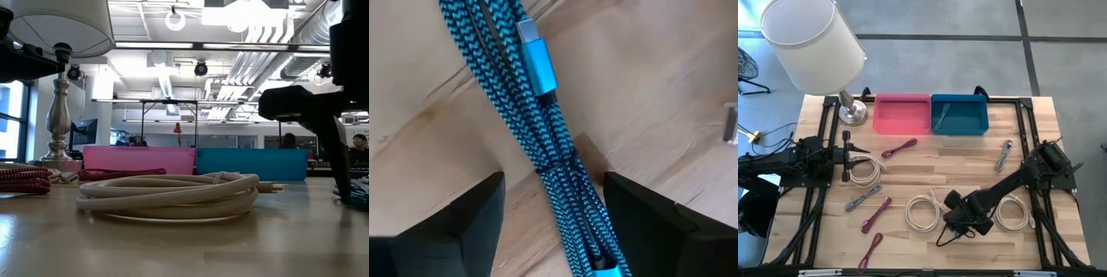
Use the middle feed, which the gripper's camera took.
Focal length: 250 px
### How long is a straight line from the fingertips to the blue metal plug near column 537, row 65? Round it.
2 in.

